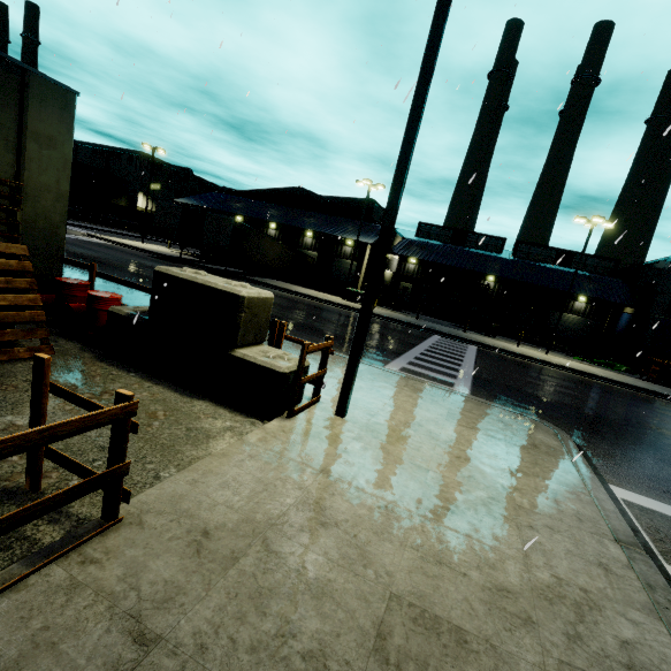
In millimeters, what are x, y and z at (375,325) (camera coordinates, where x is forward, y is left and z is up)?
(22579, -2524, 619)

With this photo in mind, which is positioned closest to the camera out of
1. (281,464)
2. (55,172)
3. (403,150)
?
(281,464)

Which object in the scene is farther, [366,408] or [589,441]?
[589,441]

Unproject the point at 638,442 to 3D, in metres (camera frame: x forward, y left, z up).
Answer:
(10.39, -8.91, -3.15)

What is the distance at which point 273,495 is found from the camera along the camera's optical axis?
13.2 ft

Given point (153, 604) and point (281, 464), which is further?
point (281, 464)

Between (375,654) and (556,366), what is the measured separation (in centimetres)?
2433

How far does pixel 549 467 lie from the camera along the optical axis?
21.2ft

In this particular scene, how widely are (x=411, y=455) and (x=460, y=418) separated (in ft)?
9.24

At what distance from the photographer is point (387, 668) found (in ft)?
8.07

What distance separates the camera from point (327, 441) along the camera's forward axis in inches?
219

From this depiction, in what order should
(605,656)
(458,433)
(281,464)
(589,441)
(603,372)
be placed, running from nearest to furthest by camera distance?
(605,656) → (281,464) → (458,433) → (589,441) → (603,372)

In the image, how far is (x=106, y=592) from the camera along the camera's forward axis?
2.60 m

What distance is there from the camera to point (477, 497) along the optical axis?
4.91 m

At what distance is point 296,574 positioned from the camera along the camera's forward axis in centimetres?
306

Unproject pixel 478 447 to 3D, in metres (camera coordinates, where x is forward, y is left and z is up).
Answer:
(6.66, -2.66, -2.07)

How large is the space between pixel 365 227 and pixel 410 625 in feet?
127

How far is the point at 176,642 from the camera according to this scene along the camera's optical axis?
2.36 m

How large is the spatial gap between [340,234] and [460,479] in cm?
3308

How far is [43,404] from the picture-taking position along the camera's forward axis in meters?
3.40

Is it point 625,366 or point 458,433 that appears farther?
point 625,366

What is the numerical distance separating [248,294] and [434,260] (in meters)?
35.3

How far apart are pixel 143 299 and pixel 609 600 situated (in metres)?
13.5
